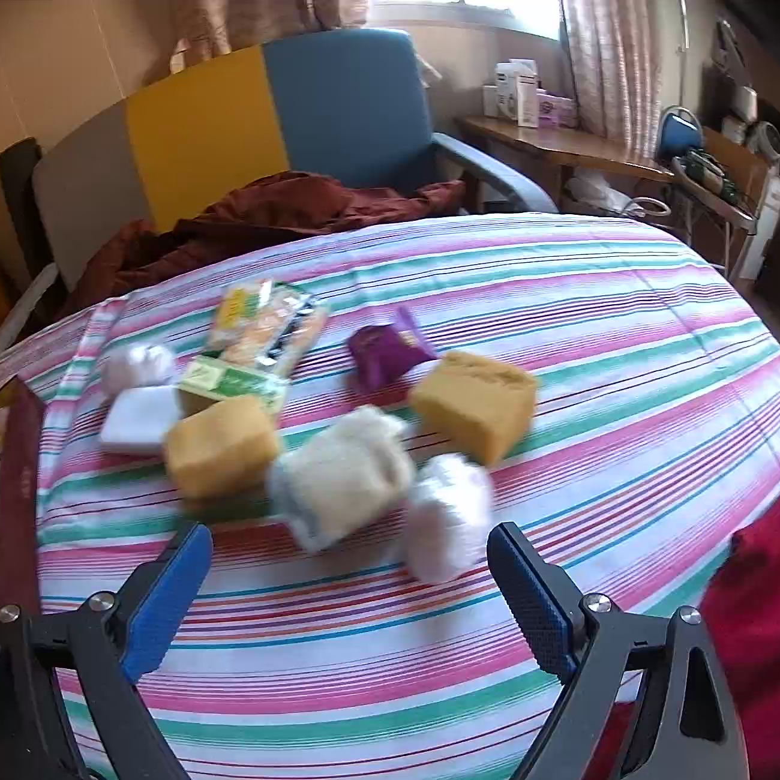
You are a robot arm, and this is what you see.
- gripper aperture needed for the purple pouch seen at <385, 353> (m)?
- 0.050m
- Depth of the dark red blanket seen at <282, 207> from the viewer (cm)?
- 47.0cm
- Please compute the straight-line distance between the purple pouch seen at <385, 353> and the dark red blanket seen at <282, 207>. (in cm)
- 37.1cm
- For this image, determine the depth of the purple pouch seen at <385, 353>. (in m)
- 0.243m
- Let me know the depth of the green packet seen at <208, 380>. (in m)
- 0.227m
